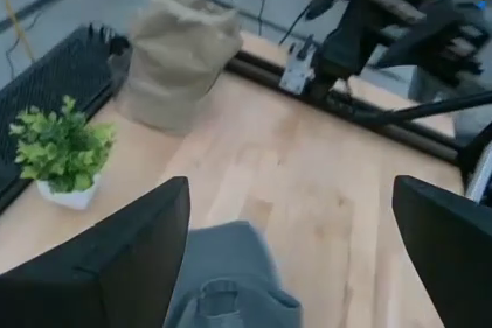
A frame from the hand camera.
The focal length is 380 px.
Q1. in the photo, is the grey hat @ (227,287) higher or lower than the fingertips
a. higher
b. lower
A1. b

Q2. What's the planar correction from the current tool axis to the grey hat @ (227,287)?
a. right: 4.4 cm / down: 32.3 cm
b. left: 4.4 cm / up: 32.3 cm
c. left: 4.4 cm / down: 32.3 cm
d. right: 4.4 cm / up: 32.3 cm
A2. c

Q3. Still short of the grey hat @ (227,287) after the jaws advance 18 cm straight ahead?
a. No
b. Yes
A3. b

